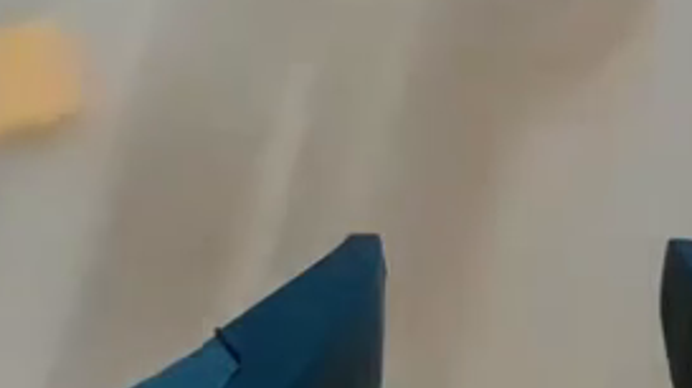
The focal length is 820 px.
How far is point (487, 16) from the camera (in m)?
0.341
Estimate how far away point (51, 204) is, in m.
0.283
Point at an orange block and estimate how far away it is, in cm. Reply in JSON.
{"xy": [21, 90], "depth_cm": 25.6}
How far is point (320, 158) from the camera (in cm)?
31.4
